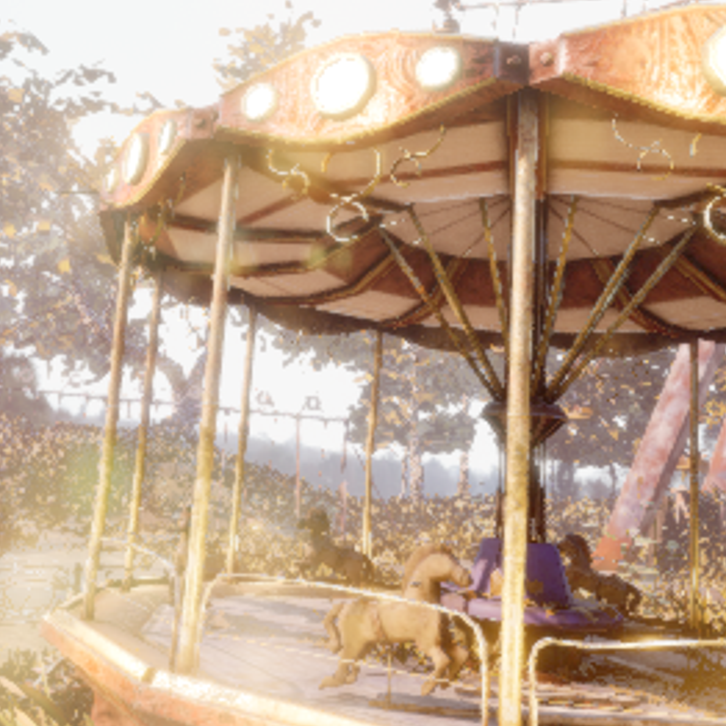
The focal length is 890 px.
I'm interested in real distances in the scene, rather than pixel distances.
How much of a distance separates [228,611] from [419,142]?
5.38 m

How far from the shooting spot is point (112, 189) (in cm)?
681

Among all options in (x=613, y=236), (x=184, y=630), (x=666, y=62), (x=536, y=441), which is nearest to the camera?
(x=666, y=62)

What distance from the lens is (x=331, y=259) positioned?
356 inches

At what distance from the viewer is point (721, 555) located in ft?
133

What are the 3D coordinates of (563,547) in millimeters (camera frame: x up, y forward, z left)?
(-2112, 11120, -2215)

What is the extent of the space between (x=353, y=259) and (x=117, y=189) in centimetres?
319

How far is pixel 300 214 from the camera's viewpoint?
7.19 meters

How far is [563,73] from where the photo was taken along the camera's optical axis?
4.69 metres

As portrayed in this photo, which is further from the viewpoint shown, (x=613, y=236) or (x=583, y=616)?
(x=613, y=236)

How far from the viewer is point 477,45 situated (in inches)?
190

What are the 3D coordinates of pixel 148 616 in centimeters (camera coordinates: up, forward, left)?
(-234, 814, 203)

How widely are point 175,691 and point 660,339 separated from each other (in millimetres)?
8467

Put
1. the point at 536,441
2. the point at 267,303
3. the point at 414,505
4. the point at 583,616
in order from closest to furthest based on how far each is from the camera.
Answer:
the point at 583,616 → the point at 536,441 → the point at 267,303 → the point at 414,505

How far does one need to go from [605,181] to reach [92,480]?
4512 centimetres

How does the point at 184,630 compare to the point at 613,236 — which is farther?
the point at 613,236

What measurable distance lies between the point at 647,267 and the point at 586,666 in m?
3.96

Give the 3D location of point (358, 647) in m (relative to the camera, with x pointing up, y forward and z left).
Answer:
(-1.75, 5.72, 0.08)

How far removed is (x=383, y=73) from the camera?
16.5ft

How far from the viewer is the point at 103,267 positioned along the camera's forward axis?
51.0 metres

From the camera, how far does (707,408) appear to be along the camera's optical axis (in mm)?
53435

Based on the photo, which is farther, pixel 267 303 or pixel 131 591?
pixel 267 303

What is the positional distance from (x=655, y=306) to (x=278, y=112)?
5.97 m
